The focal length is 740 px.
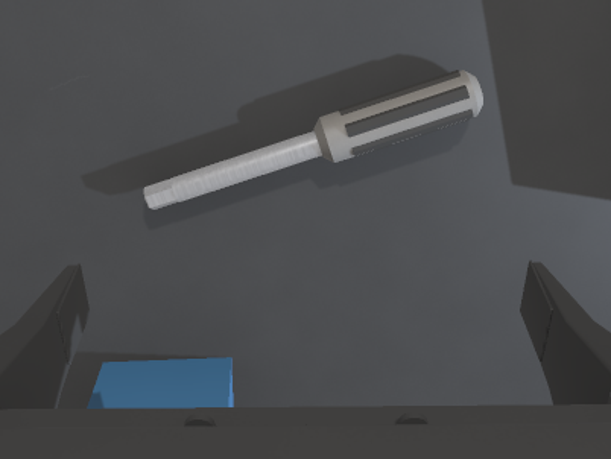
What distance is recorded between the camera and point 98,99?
24.7cm

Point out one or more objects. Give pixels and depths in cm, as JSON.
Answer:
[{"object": "screwdriver", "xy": [341, 136], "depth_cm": 24.0}]

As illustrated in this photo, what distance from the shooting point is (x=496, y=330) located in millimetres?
291

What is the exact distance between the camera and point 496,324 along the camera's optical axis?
290mm

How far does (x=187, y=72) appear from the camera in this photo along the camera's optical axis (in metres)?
0.245

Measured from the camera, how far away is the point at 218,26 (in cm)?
24.0

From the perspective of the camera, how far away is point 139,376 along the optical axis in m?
0.277

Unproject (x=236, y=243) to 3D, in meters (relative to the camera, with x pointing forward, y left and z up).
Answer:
(0.270, 0.025, -0.005)

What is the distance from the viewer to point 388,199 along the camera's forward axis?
0.267 metres

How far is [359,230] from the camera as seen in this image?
0.889 feet

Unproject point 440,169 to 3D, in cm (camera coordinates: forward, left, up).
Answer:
(26.4, -4.8, 2.2)
